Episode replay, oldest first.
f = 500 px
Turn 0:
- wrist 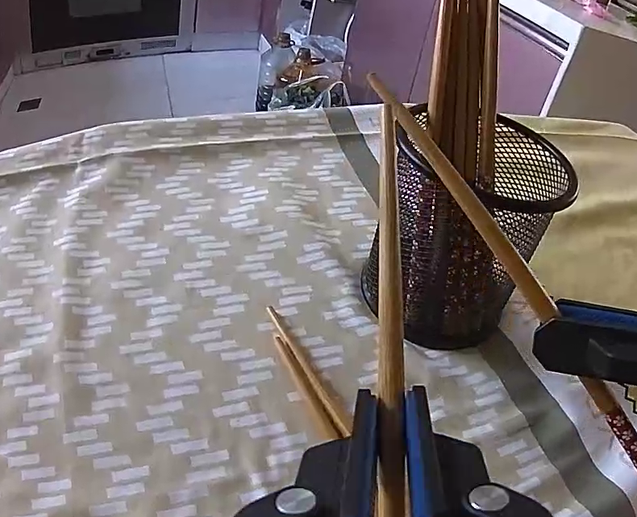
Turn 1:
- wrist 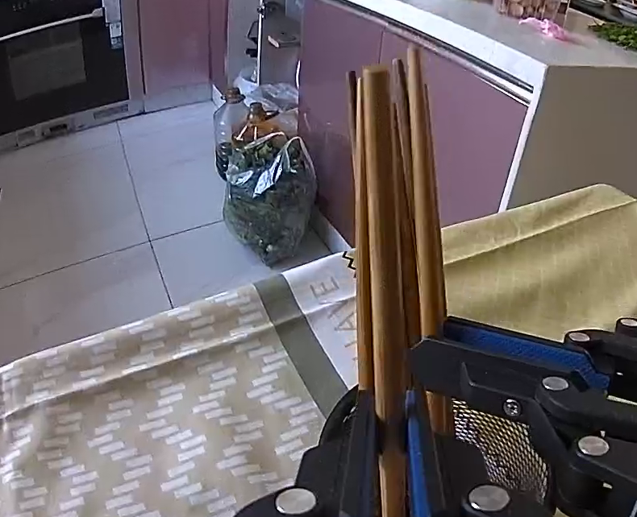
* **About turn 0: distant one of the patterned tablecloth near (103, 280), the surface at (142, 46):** The surface at (142, 46).
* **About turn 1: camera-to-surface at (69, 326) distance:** 125.7 centimetres.
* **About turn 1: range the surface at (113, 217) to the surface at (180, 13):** 104.3 centimetres.
